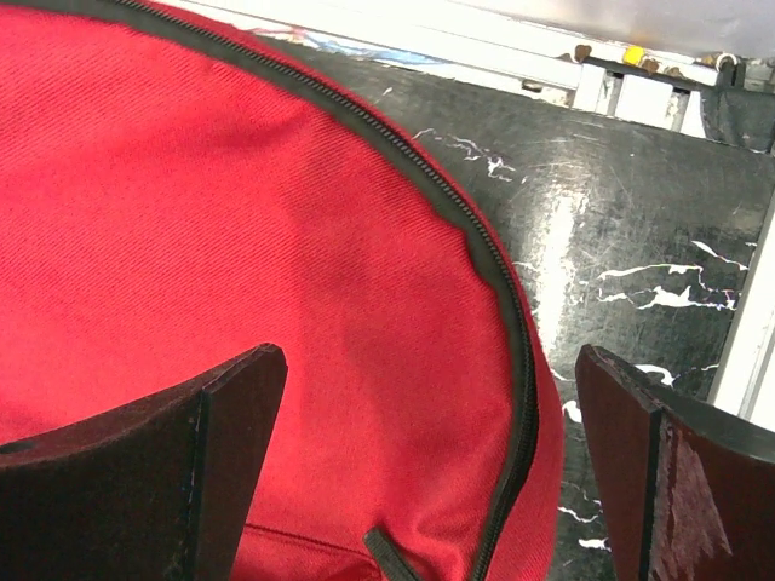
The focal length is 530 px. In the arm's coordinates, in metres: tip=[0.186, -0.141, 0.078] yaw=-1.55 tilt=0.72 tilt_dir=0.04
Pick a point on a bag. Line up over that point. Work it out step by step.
Bag: at (195, 212)
Going straight down, the gripper lands at: (430, 341)
Error right in the image ≈ -0.077 m
Error up in the image ≈ 0.042 m
Image right, in the arm's axes = (cos(yaw), sin(yaw)) = (cos(-1.55), sin(-1.55)) = (0.021, -1.000)
Image up, in the arm's axes = (-sin(yaw), cos(yaw)) = (1.000, 0.021)
Move = error right × image right + error up × image up = -0.077 × (0.021, -1.000) + 0.042 × (1.000, 0.021) = (0.040, 0.078) m
Goal = tip + move = (0.186, -0.141) + (0.040, 0.078) = (0.226, -0.063) m
Distance to move = √(0.040² + 0.078²) = 0.088 m
Lined up already (within 0.02 m)? 0.088 ≥ 0.02, so no
